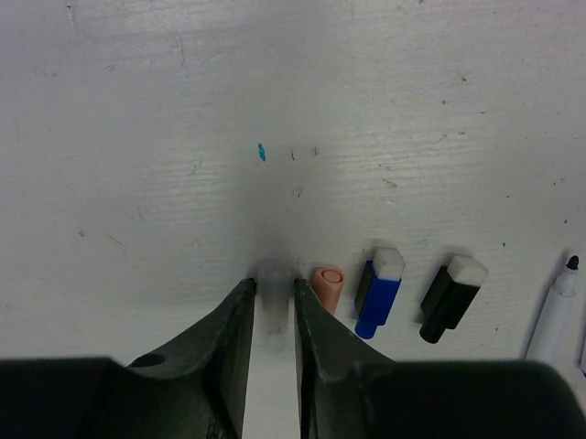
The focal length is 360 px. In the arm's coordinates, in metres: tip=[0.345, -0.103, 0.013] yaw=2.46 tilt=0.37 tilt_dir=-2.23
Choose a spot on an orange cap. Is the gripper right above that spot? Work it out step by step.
Orange cap: pixel (328, 279)
Spot straight below the gripper: (278, 281)
Error right in the picture ~ 0.020 m
Error up in the picture ~ 0.004 m
Picture right, in the arm's axes = (cos(yaw), sin(yaw)) = (cos(2.46), sin(2.46)) = (-0.777, 0.630)
Picture up, in the arm's axes = (-sin(yaw), cos(yaw)) = (-0.630, -0.777)
Move = error right * picture right + error up * picture up = 0.020 * (-0.777, 0.630) + 0.004 * (-0.630, -0.777) = (-0.018, 0.009) m
Target = tip + move = (0.345, -0.103) + (-0.018, 0.009) = (0.327, -0.094) m
Distance to move = sqrt((-0.018)**2 + 0.009**2) = 0.02012 m
Lined up (within 0.02 m)? 0.02012 >= 0.02, so no
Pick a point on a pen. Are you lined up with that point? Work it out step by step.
Pen: pixel (550, 325)
Spot straight below the gripper: (278, 281)
Error right in the picture ~ 0.119 m
Error up in the picture ~ -0.022 m
Picture right, in the arm's axes = (cos(yaw), sin(yaw)) = (cos(2.46), sin(2.46)) = (-0.777, 0.630)
Picture up, in the arm's axes = (-sin(yaw), cos(yaw)) = (-0.630, -0.777)
Move = error right * picture right + error up * picture up = 0.119 * (-0.777, 0.630) + (-0.022) * (-0.630, -0.777) = (-0.079, 0.092) m
Target = tip + move = (0.345, -0.103) + (-0.079, 0.092) = (0.266, -0.011) m
Distance to move = sqrt((-0.079)**2 + 0.092**2) = 0.121 m
Lined up (within 0.02 m)? 0.121 >= 0.02, so no
